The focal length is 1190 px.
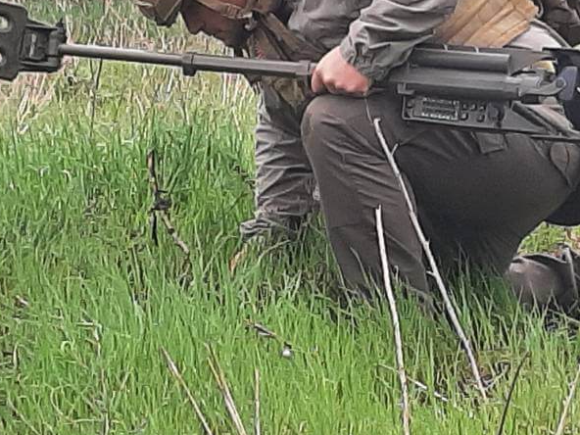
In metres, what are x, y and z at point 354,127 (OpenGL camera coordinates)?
(0.17, 0.24, -3.17)

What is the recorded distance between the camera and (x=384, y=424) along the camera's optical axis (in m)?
2.61

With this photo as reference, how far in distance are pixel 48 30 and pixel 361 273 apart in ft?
3.61

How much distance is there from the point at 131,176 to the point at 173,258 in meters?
0.50

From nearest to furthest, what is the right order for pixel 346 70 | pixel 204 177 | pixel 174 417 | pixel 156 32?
pixel 174 417
pixel 346 70
pixel 204 177
pixel 156 32

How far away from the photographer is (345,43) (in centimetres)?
314

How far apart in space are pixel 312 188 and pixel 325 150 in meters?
0.59

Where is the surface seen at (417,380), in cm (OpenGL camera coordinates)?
(31, -40, -295)

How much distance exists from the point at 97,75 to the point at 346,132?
84.5 inches

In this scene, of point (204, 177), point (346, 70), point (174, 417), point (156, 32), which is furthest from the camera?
point (156, 32)

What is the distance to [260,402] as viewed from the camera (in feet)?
8.58

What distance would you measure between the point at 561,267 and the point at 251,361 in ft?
4.00

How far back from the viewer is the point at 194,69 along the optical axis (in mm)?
3262

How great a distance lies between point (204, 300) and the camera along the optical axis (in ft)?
10.4

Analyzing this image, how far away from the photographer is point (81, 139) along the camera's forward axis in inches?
166

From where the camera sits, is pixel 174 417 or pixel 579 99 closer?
pixel 174 417

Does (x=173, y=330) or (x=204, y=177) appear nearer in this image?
(x=173, y=330)

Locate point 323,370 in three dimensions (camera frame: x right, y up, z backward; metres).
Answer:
(0.08, -0.36, -2.84)

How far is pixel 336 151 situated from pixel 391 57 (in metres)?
0.30

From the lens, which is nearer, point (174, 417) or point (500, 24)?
point (174, 417)

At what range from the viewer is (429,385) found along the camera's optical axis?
277 centimetres

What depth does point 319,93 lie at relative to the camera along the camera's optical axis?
326cm

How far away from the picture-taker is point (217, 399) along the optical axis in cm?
272
